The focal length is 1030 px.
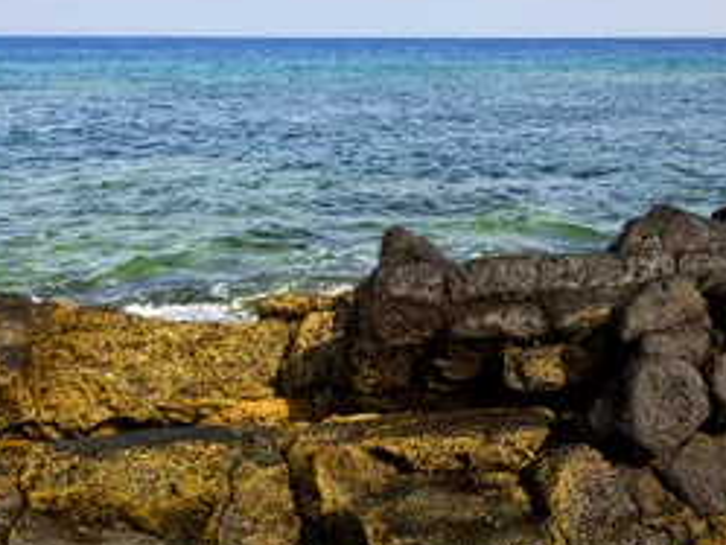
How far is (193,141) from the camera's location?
37613 millimetres

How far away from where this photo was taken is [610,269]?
29.0 ft

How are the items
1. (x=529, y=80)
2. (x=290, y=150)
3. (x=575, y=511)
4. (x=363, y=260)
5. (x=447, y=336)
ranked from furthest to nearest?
(x=529, y=80), (x=290, y=150), (x=363, y=260), (x=447, y=336), (x=575, y=511)

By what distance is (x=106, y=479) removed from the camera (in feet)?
24.0

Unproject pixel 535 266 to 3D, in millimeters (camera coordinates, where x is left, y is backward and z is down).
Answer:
(-1448, -8695, -39)

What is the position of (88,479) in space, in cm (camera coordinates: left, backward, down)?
(197, -731, 149)

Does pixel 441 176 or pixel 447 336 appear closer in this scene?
pixel 447 336

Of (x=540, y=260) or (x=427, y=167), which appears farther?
(x=427, y=167)

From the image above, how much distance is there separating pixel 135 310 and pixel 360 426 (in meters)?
7.85

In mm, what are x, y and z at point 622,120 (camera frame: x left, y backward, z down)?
(-11218, -45275, -6467)

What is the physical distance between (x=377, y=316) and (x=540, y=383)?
1.50 m

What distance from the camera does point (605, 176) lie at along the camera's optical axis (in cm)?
2853

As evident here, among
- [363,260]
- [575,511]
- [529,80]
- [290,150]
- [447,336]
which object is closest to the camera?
[575,511]

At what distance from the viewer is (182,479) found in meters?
7.46

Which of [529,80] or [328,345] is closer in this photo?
[328,345]

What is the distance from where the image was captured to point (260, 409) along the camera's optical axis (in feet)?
31.3

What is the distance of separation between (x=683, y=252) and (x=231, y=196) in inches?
676

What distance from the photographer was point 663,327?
7.72 meters

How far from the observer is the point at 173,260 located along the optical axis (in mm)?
18482

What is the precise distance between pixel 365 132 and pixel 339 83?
35.8 m

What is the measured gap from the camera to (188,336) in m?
9.70

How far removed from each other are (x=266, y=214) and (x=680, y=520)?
16951 mm

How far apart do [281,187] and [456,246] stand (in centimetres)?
827
